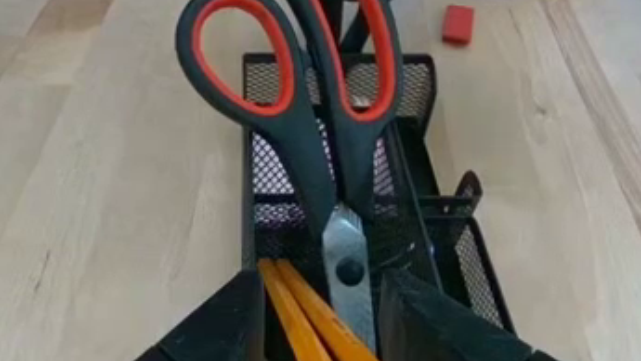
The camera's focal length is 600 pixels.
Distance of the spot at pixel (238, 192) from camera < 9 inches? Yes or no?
No
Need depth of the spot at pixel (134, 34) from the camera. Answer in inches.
Maybe 16.3 inches.
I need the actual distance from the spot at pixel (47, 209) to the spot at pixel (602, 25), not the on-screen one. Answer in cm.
It's about 42.6 centimetres.
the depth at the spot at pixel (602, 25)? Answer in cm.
The spot at pixel (602, 25) sits about 48.9 centimetres away.
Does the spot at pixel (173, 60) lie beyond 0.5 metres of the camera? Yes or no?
No
